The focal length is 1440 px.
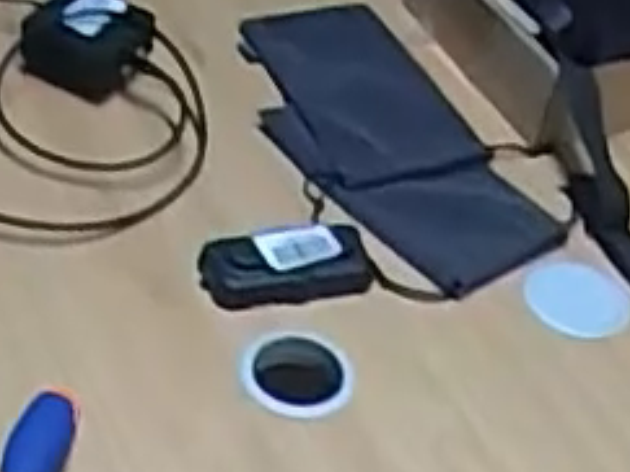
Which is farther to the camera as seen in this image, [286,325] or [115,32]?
[115,32]

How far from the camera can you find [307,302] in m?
0.929

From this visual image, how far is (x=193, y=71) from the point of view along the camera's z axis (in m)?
1.068

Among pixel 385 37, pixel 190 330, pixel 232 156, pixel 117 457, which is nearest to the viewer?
pixel 117 457

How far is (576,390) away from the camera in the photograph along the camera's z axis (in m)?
0.910

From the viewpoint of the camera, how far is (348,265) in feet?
3.102

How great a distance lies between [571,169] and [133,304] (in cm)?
37.9

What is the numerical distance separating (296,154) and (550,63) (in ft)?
0.693

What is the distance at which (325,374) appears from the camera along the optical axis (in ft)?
2.948

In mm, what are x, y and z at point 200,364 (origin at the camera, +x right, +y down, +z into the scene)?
(-70, 79, 891)

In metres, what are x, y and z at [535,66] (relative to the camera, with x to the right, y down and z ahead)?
(0.167, -0.130, 1.118)

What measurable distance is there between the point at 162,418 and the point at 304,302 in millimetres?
132

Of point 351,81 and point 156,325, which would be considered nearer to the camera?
point 156,325

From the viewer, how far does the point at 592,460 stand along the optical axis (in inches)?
34.32

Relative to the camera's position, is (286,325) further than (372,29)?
No

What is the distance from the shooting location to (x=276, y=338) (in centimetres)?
90.8

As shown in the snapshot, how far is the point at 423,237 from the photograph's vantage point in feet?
3.345

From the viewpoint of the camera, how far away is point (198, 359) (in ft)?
2.935

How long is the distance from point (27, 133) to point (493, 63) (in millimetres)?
368

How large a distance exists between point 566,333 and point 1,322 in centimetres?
36.1

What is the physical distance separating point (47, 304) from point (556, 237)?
357mm

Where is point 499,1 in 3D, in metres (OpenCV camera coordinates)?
(0.145, -0.186, 1.155)

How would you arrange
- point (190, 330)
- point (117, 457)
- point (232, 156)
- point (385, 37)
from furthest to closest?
point (385, 37) > point (232, 156) > point (190, 330) > point (117, 457)
